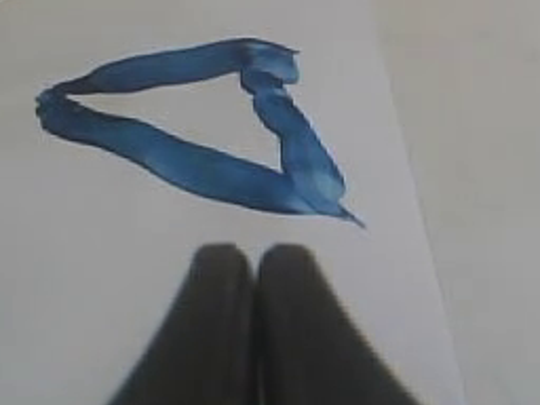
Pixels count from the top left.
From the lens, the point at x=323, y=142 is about 37.9 centimetres away.
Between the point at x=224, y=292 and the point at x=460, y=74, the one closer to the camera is the point at x=224, y=292.
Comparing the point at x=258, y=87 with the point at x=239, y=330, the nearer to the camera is the point at x=239, y=330.
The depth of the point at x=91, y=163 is 37.7 centimetres.
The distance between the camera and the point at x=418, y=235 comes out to 34.5 centimetres.
